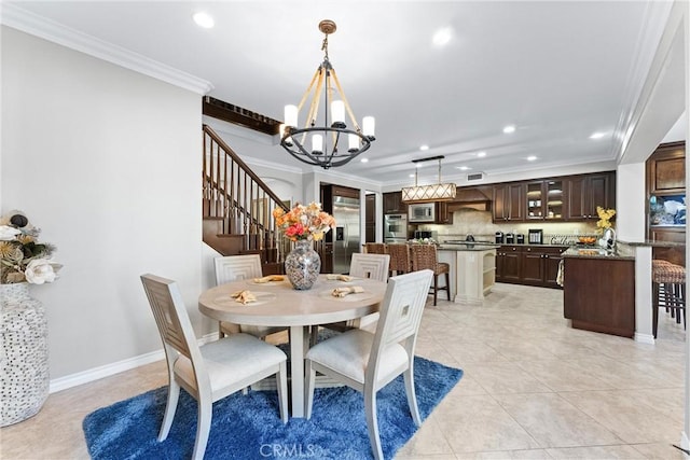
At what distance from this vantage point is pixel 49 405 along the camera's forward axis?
6.59ft

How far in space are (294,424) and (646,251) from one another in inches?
151

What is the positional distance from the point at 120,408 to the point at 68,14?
266 cm

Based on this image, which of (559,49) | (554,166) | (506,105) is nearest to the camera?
(559,49)

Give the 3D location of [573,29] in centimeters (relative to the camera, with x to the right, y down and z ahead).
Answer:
(160, -140, 205)

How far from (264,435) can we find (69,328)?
1762 mm

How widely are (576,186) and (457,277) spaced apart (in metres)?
3.27

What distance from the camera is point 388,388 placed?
2205 millimetres

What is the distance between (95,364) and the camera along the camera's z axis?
2.34 m

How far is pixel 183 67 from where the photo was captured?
102 inches

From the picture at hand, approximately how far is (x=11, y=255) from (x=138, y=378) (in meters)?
1.23

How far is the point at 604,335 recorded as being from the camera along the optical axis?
329cm

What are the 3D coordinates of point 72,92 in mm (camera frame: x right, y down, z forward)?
(-2075, -1052, 2238)

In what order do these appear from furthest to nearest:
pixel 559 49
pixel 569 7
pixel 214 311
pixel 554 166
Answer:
pixel 554 166, pixel 559 49, pixel 569 7, pixel 214 311

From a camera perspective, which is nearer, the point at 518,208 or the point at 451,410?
the point at 451,410

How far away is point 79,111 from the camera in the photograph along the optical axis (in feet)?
7.43

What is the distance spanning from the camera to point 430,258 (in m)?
4.57

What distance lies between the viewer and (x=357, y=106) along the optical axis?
3316 millimetres

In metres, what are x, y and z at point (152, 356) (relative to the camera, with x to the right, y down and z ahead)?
(-1.74, 1.14, 2.65)

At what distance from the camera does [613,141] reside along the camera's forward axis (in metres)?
4.55

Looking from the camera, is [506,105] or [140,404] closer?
[140,404]

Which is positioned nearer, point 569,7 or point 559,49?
point 569,7

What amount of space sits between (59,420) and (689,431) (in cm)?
352
